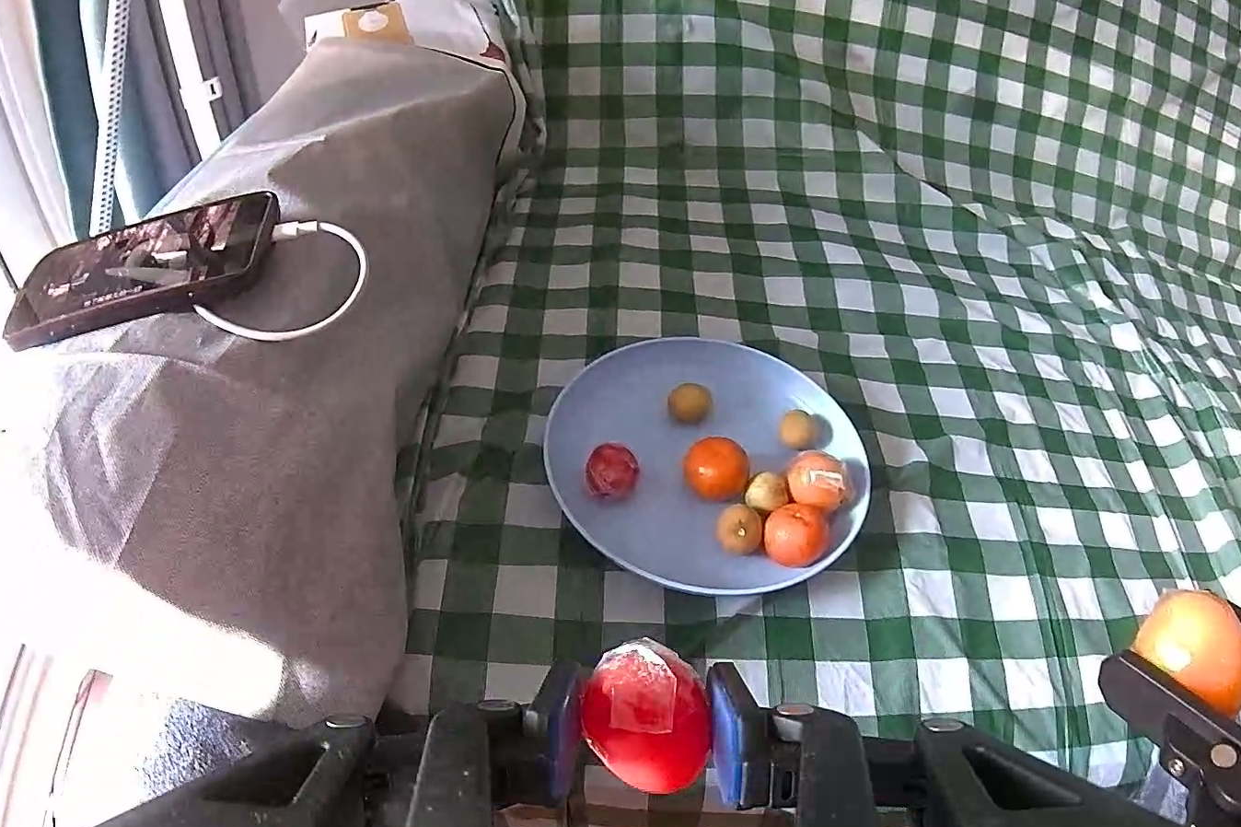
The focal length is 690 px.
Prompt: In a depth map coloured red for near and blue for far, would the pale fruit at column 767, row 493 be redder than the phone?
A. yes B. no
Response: B.

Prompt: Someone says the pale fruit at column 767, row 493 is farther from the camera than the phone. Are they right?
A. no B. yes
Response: B.

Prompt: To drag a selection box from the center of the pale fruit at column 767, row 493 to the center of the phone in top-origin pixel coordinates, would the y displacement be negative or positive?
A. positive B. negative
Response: B.

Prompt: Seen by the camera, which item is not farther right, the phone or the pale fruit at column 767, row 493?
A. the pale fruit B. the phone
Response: B.

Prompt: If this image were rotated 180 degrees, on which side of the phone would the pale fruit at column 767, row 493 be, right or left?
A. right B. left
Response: B.

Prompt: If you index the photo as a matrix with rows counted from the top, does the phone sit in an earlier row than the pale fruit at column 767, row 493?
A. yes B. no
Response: A.

